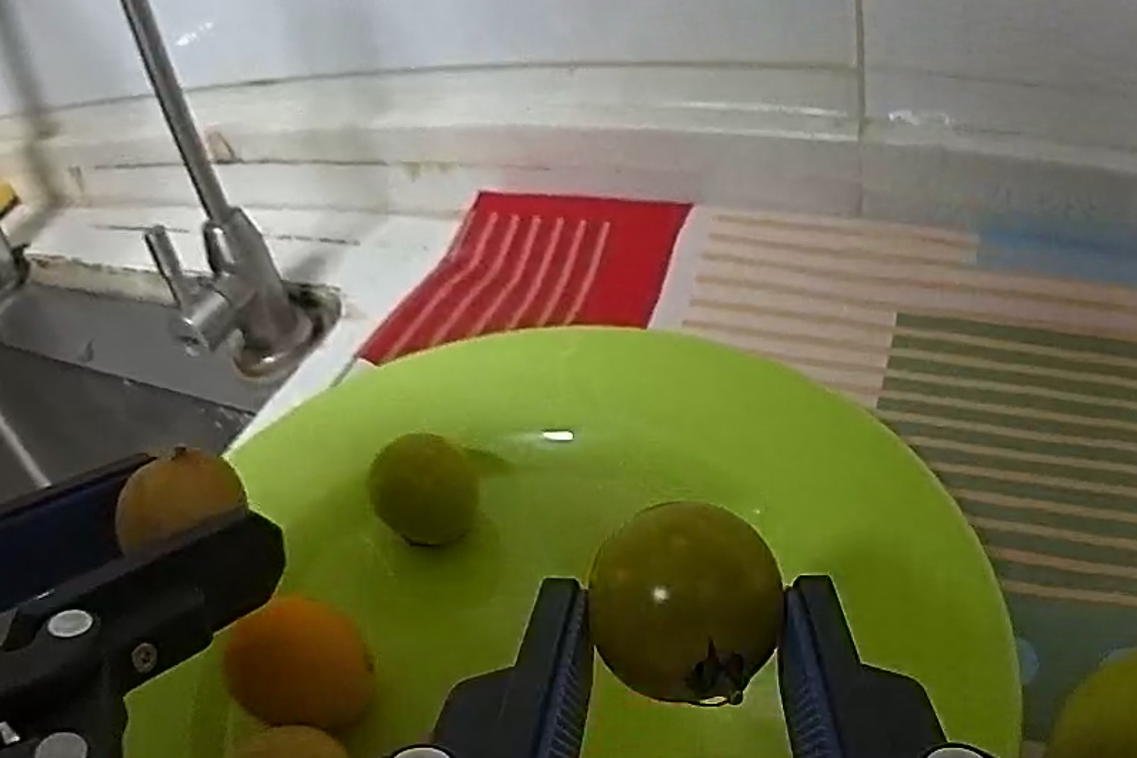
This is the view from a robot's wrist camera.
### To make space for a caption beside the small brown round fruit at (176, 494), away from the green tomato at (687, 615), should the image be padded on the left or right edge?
left

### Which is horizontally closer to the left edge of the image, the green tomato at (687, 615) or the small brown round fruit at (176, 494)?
the small brown round fruit

